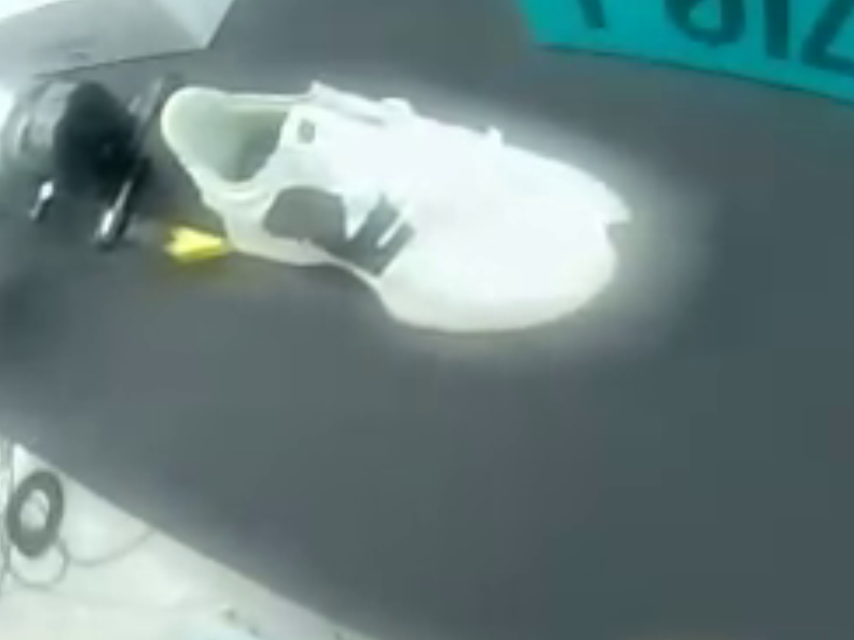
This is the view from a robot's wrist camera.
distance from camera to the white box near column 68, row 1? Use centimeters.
roughly 58.8 centimeters

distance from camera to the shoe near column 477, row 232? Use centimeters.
roughly 36.6 centimeters

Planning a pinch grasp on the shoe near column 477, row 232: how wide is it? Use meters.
roughly 0.096 meters

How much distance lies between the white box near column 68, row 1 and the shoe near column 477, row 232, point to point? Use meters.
roughly 0.503 meters

